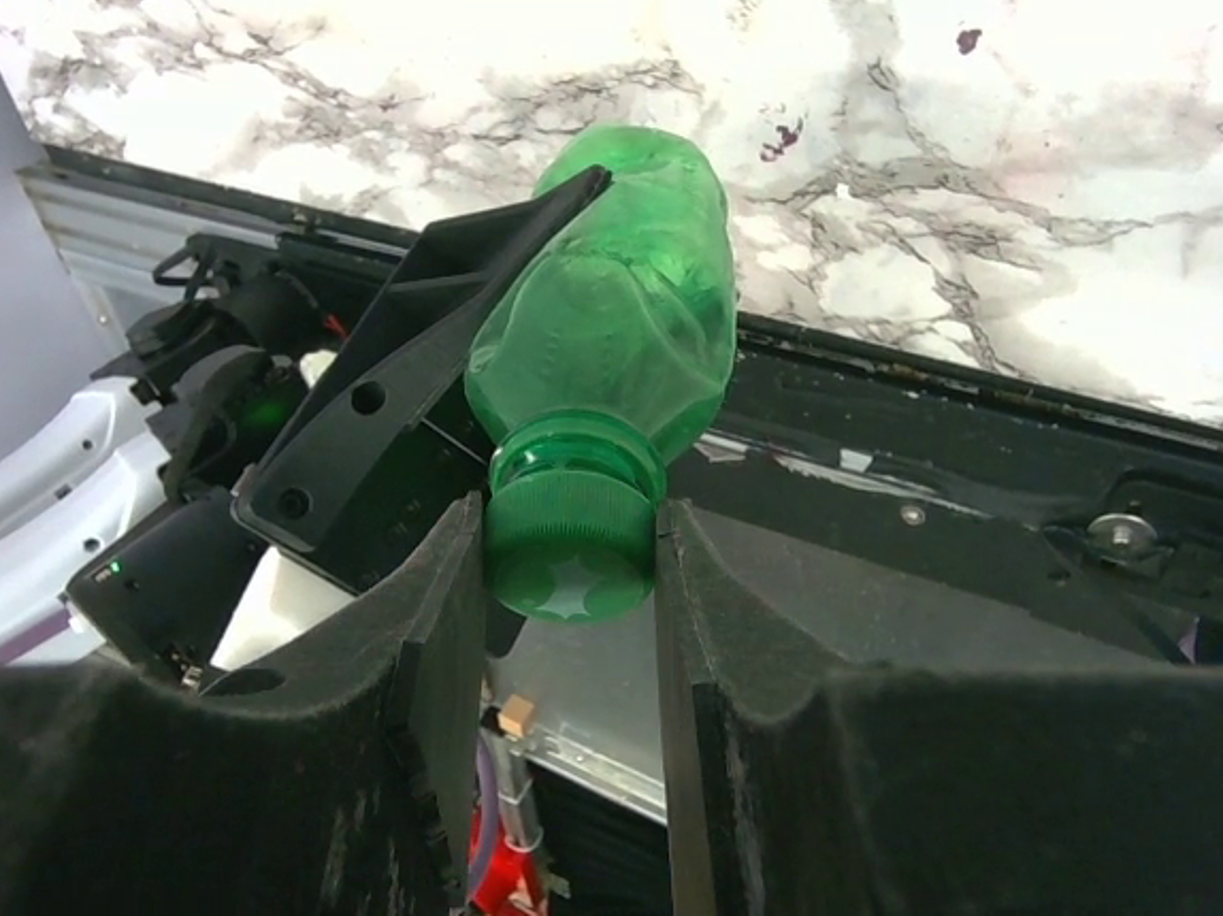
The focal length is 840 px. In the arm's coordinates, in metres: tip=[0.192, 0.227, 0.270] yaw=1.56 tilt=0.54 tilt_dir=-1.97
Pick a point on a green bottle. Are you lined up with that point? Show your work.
Green bottle: at (604, 356)
Spot straight below the gripper: (655, 425)
Error right in the picture: about -0.011 m
Error up in the picture: about 0.013 m
Picture right, in the arm's axes = (cos(yaw), sin(yaw)) = (cos(1.56), sin(1.56)) = (0.011, 1.000)
Picture up, in the arm's axes = (-sin(yaw), cos(yaw)) = (-1.000, 0.011)
Move = error right * picture right + error up * picture up = -0.011 * (0.011, 1.000) + 0.013 * (-1.000, 0.011) = (-0.013, -0.011) m
Goal = tip + move = (0.192, 0.227) + (-0.013, -0.011) = (0.179, 0.216) m
Length of the move = sqrt((-0.013)^2 + (-0.011)^2) = 0.017 m
Lined up (within 0.02 m)? 0.017 < 0.02, so yes
